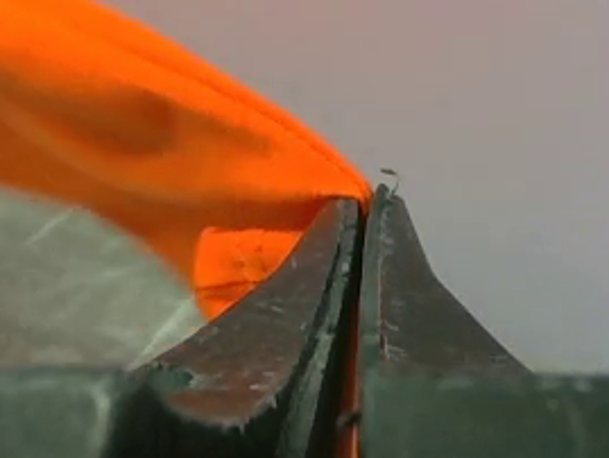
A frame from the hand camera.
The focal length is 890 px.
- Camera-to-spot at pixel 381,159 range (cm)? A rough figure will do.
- approximately 70 cm
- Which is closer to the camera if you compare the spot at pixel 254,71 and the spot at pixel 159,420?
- the spot at pixel 159,420
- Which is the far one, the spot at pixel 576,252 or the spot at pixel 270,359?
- the spot at pixel 576,252
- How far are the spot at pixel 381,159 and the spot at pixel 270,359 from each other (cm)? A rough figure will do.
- approximately 62 cm
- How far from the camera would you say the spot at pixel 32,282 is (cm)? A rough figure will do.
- approximately 79 cm
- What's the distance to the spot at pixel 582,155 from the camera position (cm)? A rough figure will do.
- approximately 63 cm
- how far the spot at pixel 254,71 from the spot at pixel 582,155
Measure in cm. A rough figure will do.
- approximately 25 cm
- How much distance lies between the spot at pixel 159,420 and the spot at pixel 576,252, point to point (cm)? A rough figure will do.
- approximately 71 cm
